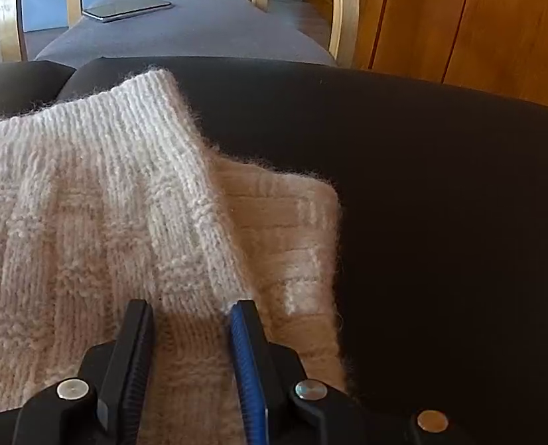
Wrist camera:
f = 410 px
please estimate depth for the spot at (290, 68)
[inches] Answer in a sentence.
The range from the camera to the spot at (290, 68) is 13.6 inches.
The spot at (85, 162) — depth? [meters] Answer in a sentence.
The spot at (85, 162) lies at roughly 0.153 meters from the camera.
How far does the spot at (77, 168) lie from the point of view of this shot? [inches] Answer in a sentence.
In this image, the depth of the spot at (77, 168) is roughly 5.9 inches.
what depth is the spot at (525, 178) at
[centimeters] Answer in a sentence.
The spot at (525, 178) sits 28.8 centimeters from the camera.
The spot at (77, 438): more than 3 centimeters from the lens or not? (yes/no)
Yes.
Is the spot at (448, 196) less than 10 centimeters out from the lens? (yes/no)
No.
